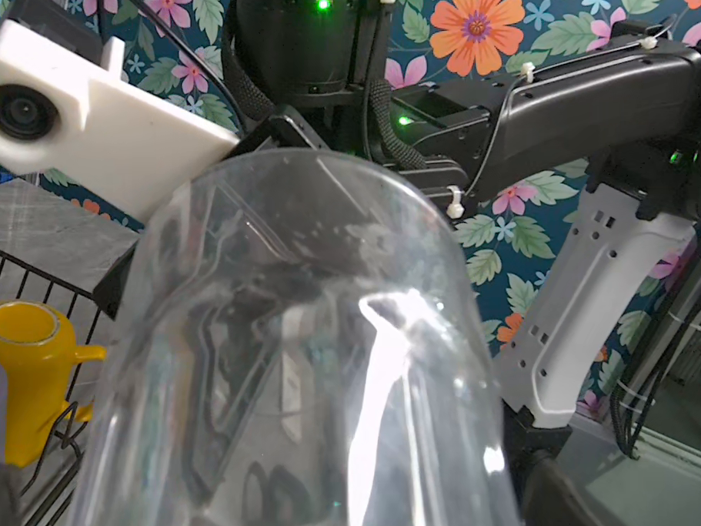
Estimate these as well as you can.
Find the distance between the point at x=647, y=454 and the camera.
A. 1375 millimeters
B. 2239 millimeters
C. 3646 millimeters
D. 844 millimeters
D.

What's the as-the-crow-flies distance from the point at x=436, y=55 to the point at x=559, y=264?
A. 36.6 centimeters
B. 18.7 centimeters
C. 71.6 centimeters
A.

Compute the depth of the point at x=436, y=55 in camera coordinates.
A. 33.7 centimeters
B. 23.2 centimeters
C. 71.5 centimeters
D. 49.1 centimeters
C.

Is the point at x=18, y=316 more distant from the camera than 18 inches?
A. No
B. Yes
A.

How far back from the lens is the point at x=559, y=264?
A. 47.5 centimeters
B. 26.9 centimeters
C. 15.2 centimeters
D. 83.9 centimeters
A.

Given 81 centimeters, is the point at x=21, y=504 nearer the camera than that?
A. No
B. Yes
B.

